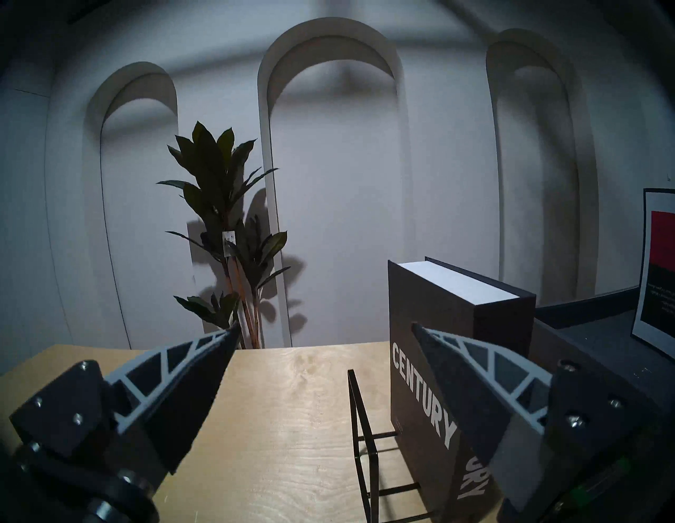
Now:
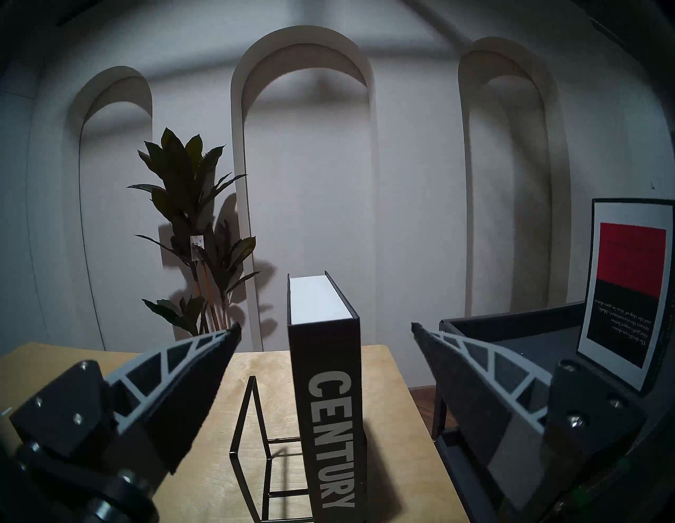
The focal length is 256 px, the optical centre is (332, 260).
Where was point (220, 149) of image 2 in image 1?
[250, 143]
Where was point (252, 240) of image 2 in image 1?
[283, 235]
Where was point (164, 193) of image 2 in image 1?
[196, 189]
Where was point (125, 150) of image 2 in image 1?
[149, 148]
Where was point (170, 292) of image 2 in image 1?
[200, 288]
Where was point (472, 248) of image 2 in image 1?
[503, 240]
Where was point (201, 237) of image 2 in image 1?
[232, 233]
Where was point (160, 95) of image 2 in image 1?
[184, 90]
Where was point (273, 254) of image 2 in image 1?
[302, 249]
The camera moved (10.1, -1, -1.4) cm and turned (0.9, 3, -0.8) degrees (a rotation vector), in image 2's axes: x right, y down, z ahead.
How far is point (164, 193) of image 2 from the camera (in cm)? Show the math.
Same point in image 1: (196, 189)
Lens distortion: too large to triangulate
Depth by eye ≈ 110.1 cm
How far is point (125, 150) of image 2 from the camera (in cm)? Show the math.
Same point in image 1: (149, 148)
Lens distortion: too large to triangulate
Depth by eye ≈ 149.9 cm
